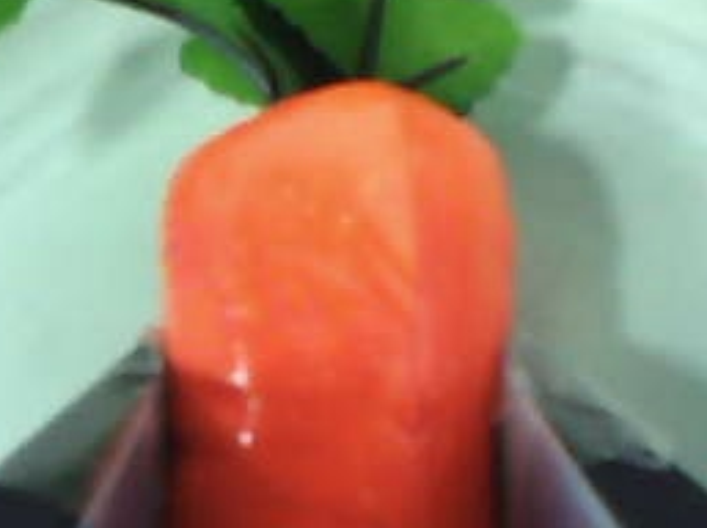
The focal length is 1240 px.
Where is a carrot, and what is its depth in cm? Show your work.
Pixel: (342, 229)
Edges: (174, 437), (491, 437)
Size in pixels = 491 - 174 = 317 px
Real size ≈ 3.0 cm
Depth = focal length * real size / size in pixels = 1240 * 3.0 / 317 = 11.7 cm
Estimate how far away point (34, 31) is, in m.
0.19
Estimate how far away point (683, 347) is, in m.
0.15
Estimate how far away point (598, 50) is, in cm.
16.5
